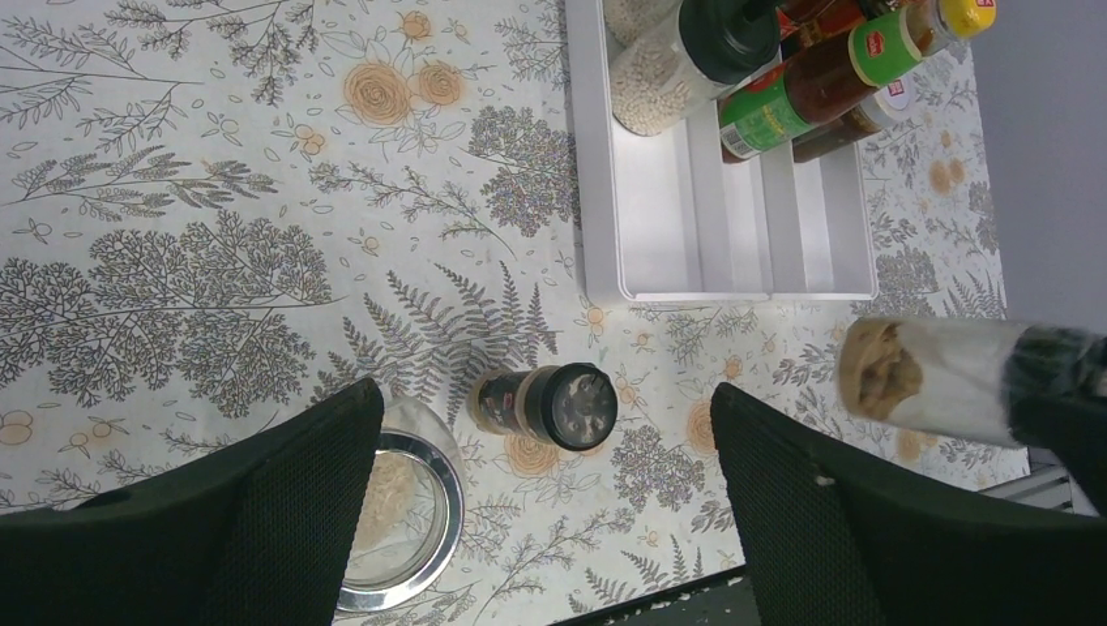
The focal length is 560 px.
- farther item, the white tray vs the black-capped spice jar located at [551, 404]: The white tray.
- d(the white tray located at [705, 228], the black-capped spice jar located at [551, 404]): 24.1 cm.
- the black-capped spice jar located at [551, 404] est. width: 3.5 cm.
